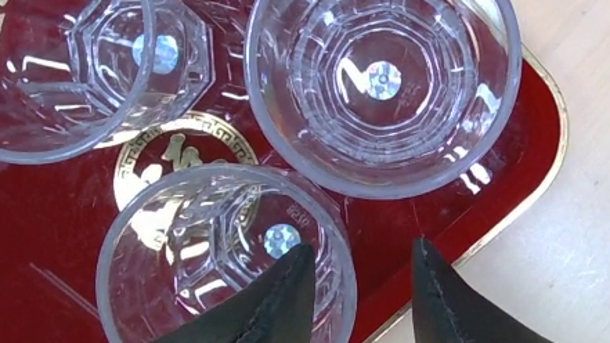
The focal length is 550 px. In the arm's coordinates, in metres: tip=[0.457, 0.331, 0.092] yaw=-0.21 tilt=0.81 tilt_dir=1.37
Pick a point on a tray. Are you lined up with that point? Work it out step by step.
Tray: at (21, 228)
Going straight down, the gripper lands at: (369, 228)
Error right in the image: about -0.131 m
Error up in the image: about 0.001 m
Image right, in the arm's axes = (cos(yaw), sin(yaw)) = (cos(-0.21), sin(-0.21)) = (0.978, -0.208)
Image up, in the arm's axes = (-sin(yaw), cos(yaw)) = (0.208, 0.978)
Move = error right * image right + error up * image up = -0.131 * (0.978, -0.208) + 0.001 * (0.208, 0.978) = (-0.128, 0.028) m
Goal = tip + move = (0.457, 0.331) + (-0.128, 0.028) = (0.329, 0.359) m
Length of the move = sqrt((-0.128)^2 + 0.028^2) = 0.131 m
Lined up (within 0.02 m)? 0.131 >= 0.02, so no
